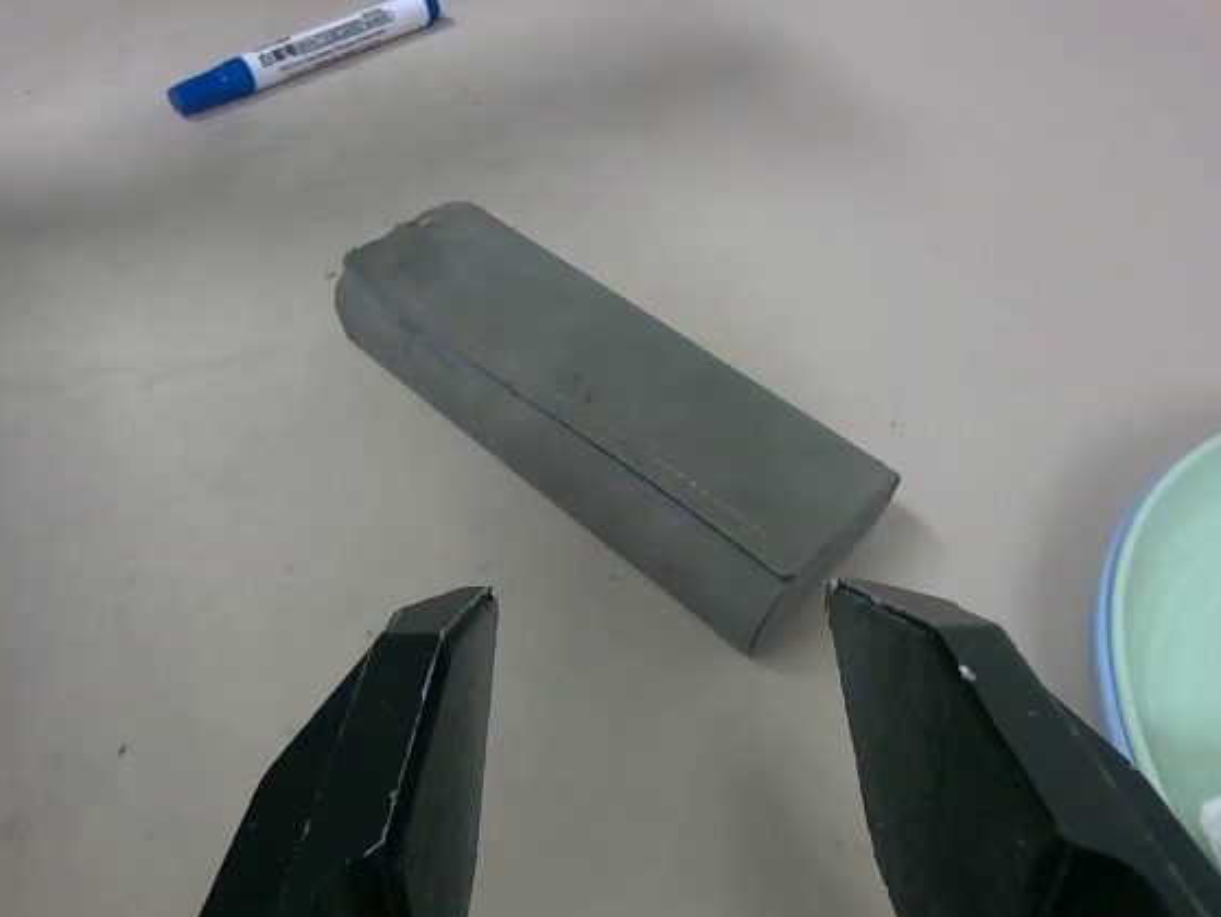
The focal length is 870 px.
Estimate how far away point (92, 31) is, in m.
0.32
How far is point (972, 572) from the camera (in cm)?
20.1
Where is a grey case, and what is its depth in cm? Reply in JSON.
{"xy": [716, 486], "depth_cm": 18.1}
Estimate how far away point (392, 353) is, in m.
0.22
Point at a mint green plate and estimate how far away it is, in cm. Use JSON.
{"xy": [1193, 581], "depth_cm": 19.1}
